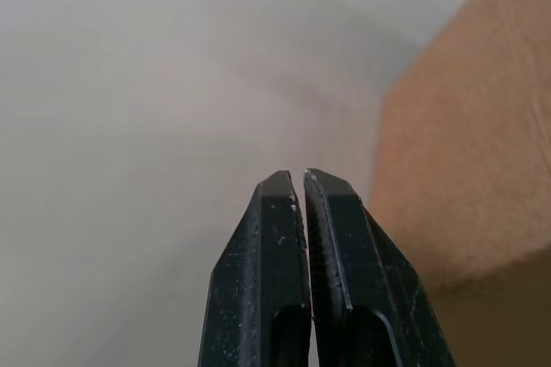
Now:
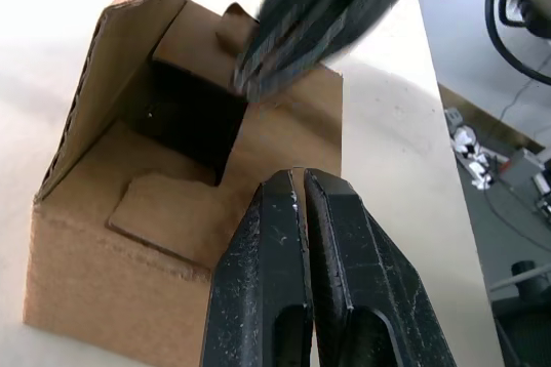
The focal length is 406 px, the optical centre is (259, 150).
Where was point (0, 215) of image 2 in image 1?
hidden
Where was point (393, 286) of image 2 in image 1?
on the gripper
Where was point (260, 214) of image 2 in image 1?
on the gripper
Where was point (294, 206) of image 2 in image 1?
on the gripper
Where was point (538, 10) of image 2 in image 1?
out of view
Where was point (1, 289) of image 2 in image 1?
hidden
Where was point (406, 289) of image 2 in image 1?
on the gripper
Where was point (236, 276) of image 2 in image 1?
on the gripper
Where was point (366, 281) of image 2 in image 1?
on the gripper
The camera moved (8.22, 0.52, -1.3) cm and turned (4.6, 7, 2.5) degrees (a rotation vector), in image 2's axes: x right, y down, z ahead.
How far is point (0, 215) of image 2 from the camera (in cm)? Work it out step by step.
Same point in image 1: hidden, so can't triangulate
Estimated depth ≈ 12.2 cm
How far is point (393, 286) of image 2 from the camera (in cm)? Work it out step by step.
Same point in image 1: it moves with the camera, so can't triangulate
Estimated depth ≈ 6.1 cm
